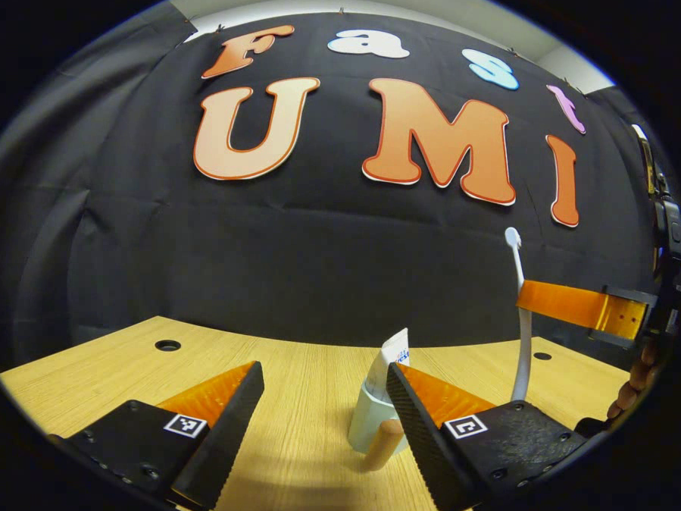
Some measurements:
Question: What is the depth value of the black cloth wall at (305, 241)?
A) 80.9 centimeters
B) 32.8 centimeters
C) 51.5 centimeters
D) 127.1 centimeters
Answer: C) 51.5 centimeters

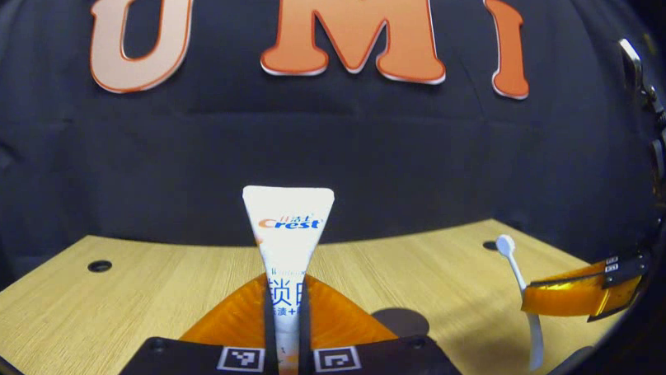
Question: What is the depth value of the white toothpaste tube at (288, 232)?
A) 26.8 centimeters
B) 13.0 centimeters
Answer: B) 13.0 centimeters

